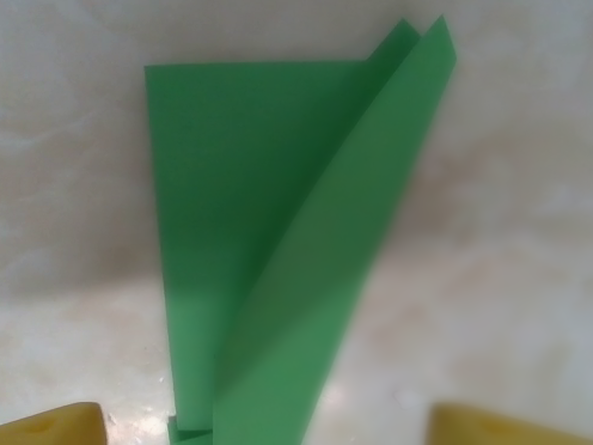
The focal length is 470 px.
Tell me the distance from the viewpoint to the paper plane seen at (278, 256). about 112 mm
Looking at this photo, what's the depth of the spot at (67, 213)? about 122 mm
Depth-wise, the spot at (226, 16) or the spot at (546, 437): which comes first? the spot at (546, 437)
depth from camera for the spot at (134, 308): about 128 mm
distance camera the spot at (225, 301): about 129 mm
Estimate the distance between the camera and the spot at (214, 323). about 130 mm
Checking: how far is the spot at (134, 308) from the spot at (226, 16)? about 82 mm
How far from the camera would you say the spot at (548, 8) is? about 138 mm
